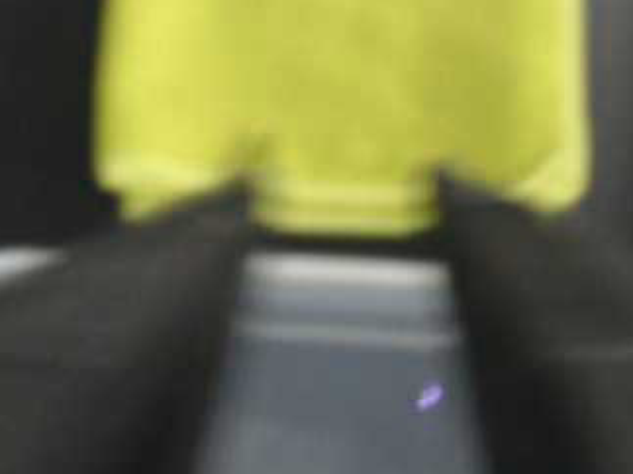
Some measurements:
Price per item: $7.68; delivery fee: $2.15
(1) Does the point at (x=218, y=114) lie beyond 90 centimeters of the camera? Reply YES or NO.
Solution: NO
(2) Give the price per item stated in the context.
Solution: $7.68
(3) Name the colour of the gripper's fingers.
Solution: Black or very dark grey
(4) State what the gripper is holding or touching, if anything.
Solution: It appears to be holding or touching the edge of a yellow-green, cloth-like item.
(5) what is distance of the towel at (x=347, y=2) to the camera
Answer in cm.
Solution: 39.5 centimeters
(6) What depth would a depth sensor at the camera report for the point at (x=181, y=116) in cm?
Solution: 38.5 centimeters
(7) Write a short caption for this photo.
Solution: A blurry close-up from a gripper's camera shows its two jaws and the item in front of them.
